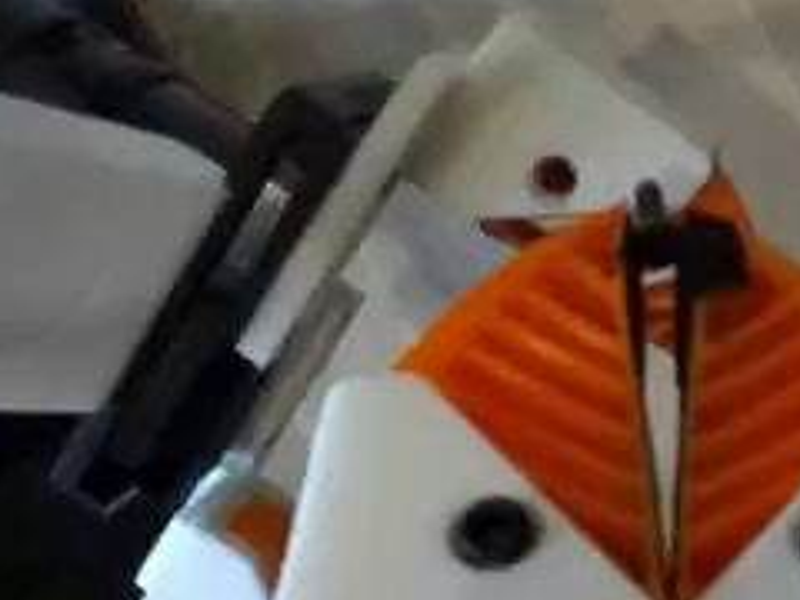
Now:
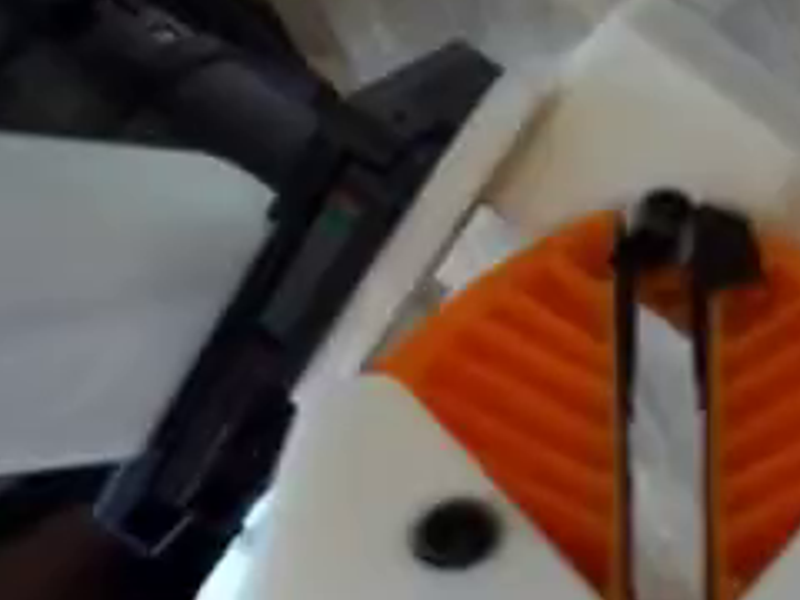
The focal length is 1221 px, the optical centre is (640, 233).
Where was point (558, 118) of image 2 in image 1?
[464, 102]
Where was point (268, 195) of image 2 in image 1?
[220, 171]
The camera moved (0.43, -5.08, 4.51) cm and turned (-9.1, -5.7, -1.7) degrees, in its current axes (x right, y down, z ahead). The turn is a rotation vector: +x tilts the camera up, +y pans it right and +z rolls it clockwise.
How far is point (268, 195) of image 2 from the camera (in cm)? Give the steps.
Match in image 1: (220, 171)
Lens distortion: small
With the camera's turn undone = (220, 171) rotated by (9.1, 5.7, 1.7) degrees = (349, -33)
Disparity in y = -33 - 195 = -228 px
Pixels from centre = -33 - 233 = -266 px
Depth = (focal length × move down - pixels from centre × move ahead) / disparity = (1221 × (-5.08) - (-266) × 4.51) / (-228) = (-6202.68 - (-1199.66)) / (-228) = -5003.02 / (-228) = 21.9 cm
